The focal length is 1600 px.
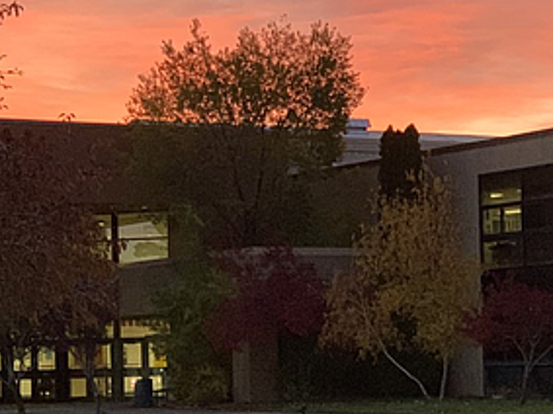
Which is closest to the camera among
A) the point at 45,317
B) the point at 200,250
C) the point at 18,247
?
the point at 18,247

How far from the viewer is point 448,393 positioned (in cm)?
5162

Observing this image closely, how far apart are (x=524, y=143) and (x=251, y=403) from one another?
11.8 m

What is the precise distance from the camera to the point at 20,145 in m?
15.4

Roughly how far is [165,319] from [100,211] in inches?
307

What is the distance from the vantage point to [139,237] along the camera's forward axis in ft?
199

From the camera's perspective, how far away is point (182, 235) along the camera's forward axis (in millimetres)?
53975

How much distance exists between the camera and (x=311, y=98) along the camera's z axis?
188ft

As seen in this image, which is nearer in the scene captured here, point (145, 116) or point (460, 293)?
point (460, 293)

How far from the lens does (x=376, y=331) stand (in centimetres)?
4683

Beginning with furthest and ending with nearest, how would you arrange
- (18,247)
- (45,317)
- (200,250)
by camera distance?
1. (200,250)
2. (45,317)
3. (18,247)

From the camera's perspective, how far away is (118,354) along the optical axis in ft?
193

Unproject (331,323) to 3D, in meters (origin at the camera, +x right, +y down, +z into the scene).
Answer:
(1.63, 3.46, 47.44)

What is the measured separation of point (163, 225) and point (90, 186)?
43.0 metres

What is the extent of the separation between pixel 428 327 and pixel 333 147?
13.7 meters

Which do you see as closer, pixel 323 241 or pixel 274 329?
pixel 274 329

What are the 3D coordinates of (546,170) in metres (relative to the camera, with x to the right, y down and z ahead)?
(8.28, -1.11, 49.06)

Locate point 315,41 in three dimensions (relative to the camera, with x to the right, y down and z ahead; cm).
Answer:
(140, -592, 5762)

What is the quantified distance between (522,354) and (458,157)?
914 centimetres

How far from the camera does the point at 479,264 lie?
48.5m

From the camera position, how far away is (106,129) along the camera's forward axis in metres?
59.2

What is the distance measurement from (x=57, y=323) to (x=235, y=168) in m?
12.6

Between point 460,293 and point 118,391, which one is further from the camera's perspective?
point 118,391
